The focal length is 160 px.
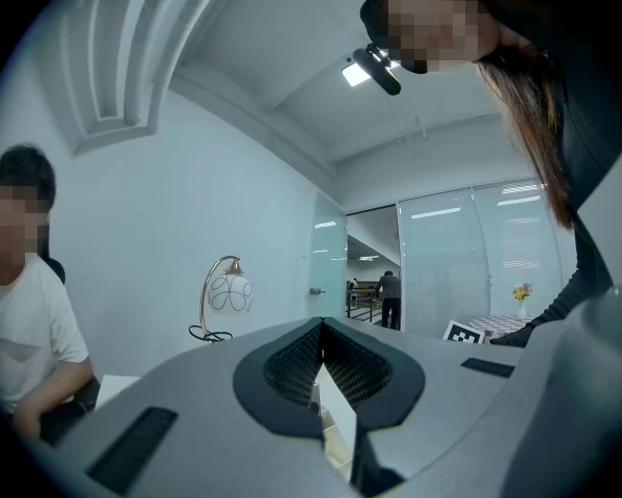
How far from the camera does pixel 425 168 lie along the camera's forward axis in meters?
1.863

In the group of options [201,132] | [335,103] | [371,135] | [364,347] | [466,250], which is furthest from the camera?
[371,135]

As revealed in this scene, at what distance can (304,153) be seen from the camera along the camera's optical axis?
7.301 ft

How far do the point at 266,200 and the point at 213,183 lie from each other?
52.8 centimetres

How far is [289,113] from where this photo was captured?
190.5 centimetres

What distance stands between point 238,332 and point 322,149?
3.026m

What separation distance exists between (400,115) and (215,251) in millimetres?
2958

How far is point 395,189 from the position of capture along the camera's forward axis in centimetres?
216.5

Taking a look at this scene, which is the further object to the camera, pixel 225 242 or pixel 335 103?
pixel 335 103

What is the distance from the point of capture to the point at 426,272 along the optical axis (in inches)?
67.99

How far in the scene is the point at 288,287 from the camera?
5.273ft

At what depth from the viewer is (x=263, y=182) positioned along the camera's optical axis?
1.489m

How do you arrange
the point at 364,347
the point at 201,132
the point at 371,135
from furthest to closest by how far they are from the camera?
the point at 371,135, the point at 201,132, the point at 364,347

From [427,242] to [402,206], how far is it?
0.659 meters

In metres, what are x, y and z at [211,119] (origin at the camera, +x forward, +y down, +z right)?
(1.059, -1.189, -0.948)

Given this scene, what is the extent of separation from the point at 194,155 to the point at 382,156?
9.103ft

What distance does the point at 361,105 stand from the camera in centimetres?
167.8

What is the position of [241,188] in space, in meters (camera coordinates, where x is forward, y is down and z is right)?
(1.301, -0.539, -0.633)

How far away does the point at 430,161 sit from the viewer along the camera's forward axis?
1.814 meters

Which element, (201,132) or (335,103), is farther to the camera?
(335,103)

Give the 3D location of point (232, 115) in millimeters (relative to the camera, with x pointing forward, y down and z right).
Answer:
(1337, -1484, -916)

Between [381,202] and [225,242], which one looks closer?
[225,242]

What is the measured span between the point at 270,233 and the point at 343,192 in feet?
6.191
